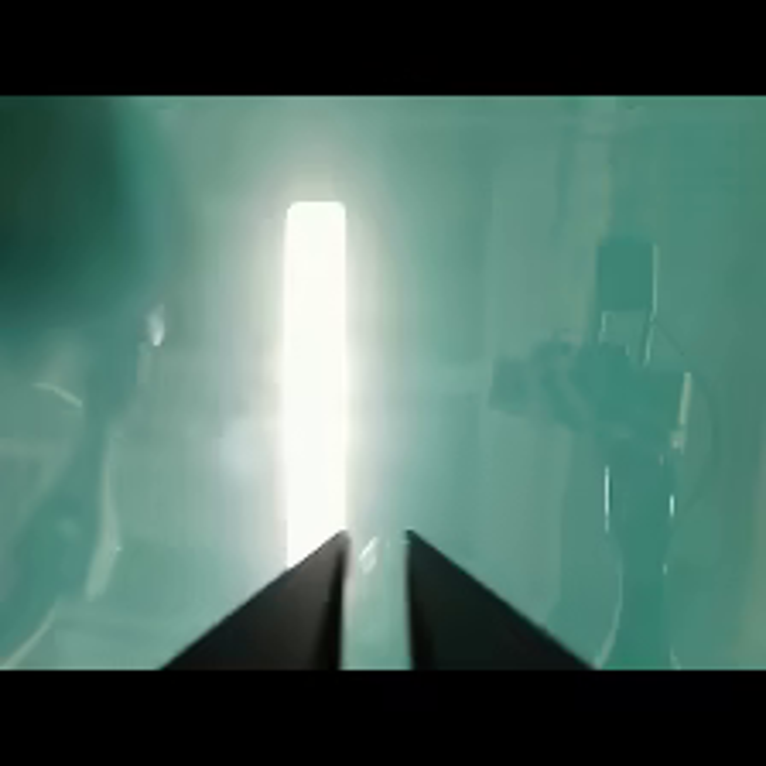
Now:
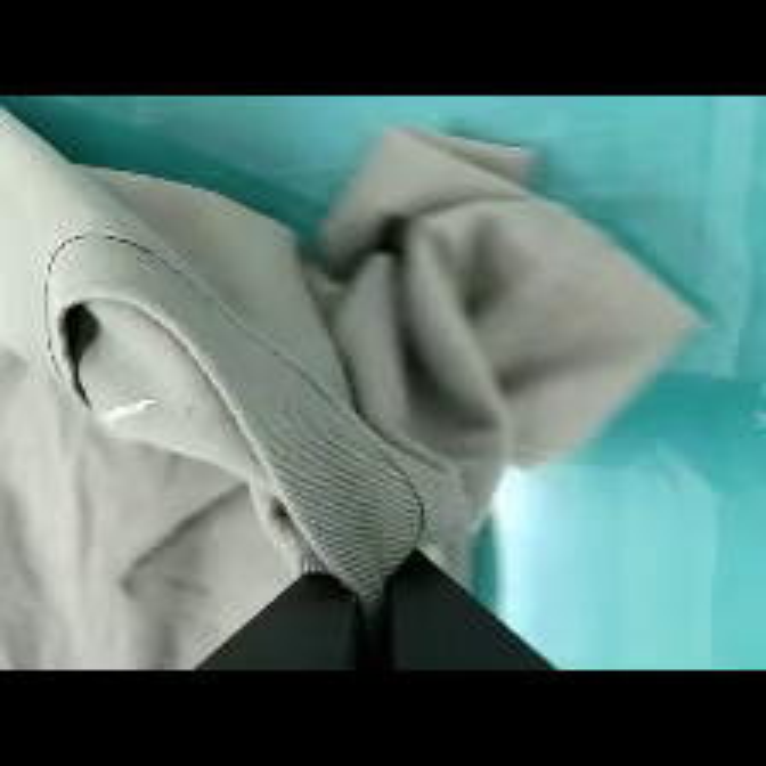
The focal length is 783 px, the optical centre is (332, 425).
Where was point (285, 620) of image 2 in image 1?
on the gripper
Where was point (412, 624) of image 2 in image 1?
on the gripper
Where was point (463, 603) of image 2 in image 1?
on the gripper
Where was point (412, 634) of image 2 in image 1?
on the gripper
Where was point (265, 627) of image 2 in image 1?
on the gripper
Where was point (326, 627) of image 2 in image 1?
on the gripper
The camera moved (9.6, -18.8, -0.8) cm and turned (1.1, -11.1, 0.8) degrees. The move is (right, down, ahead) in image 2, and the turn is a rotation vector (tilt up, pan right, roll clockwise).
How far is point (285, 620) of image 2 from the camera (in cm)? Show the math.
Match in image 1: it moves with the camera, so can't triangulate
Depth ≈ 14.2 cm
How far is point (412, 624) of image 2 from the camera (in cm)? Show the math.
Match in image 1: it moves with the camera, so can't triangulate
Depth ≈ 14.2 cm
